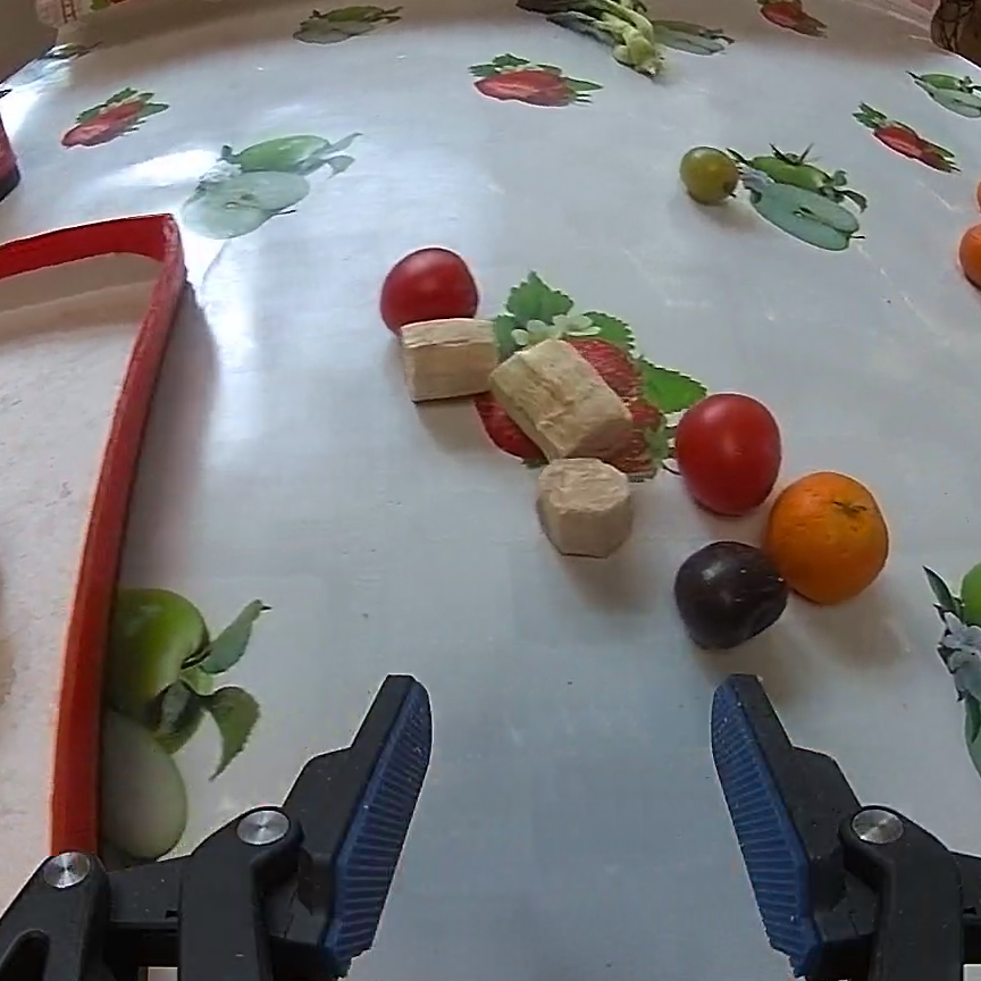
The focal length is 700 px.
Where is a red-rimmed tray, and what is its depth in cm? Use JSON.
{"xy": [142, 369], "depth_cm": 17.9}
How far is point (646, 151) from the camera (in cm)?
32.3
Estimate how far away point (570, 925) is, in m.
0.136
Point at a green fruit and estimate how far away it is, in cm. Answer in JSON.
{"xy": [707, 173], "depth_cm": 28.5}
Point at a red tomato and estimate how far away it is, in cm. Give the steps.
Pixel: (727, 454)
Edges: (728, 393), (728, 518)
Size in pixels = 518 − 393 = 125 px
Real size ≈ 3.5 cm
Distance from the camera = focal length × real size / size in pixels = 700 × 3.5 / 125 = 19.6 cm
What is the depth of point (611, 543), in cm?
18.5
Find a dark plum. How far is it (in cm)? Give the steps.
Pixel: (730, 593)
Edges: (680, 619), (775, 565)
Size in pixels = √((775 − 680)² + (619 − 565)²) = 109 px
Real size ≈ 2.7 cm
Distance from the camera = focal length × real size / size in pixels = 700 × 2.7 / 109 = 17.3 cm
